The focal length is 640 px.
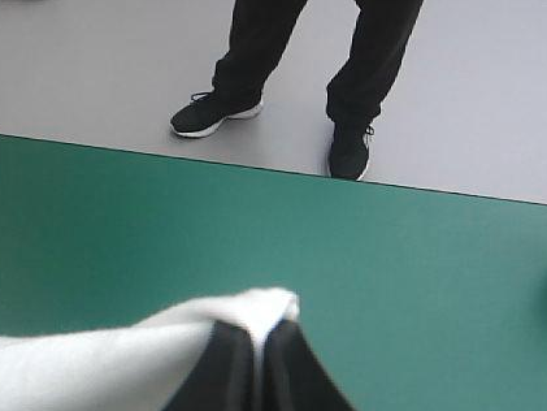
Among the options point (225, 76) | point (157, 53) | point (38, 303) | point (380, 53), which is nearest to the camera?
point (38, 303)

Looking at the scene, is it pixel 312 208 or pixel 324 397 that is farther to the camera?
pixel 312 208

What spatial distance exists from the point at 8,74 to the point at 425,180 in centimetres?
131.3

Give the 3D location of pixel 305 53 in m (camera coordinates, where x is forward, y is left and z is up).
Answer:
(2.070, -0.104, 0.489)

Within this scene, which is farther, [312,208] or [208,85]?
[208,85]

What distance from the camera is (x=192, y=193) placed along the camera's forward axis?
700mm

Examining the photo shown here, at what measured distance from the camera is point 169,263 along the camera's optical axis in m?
0.640

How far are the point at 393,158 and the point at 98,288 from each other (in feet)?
4.171

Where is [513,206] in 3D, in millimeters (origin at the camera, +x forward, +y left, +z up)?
(697, -255, -1)

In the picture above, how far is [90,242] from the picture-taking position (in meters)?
0.654

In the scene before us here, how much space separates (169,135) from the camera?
183.5 cm

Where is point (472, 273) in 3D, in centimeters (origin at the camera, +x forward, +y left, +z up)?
(64.1, -19.4, -6.7)

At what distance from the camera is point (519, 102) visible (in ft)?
6.226

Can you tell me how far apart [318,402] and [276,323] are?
29 millimetres

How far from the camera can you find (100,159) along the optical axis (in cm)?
72.9

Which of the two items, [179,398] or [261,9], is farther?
[261,9]

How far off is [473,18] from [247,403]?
2.248 m

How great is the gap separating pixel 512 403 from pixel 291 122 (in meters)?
1.379

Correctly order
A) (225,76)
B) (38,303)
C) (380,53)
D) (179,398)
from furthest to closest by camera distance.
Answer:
(225,76)
(380,53)
(38,303)
(179,398)

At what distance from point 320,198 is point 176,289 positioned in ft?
0.614

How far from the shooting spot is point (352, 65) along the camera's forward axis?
1.489 m

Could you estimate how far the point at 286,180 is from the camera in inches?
28.14

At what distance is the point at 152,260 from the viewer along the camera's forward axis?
2.105 feet
